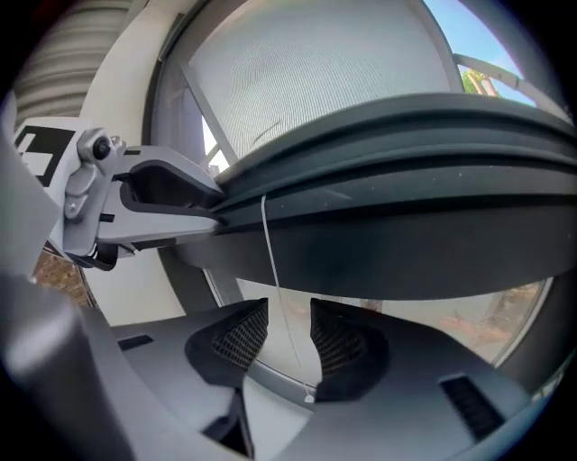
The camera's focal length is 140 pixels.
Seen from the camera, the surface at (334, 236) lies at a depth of 9.2 cm.
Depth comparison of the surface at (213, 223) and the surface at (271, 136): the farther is the surface at (271, 136).
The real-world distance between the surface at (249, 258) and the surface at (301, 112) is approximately 43.2 cm.
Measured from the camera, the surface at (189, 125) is 37.6 cm away.
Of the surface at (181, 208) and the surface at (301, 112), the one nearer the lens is the surface at (181, 208).
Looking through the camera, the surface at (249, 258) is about 13.8 cm away.
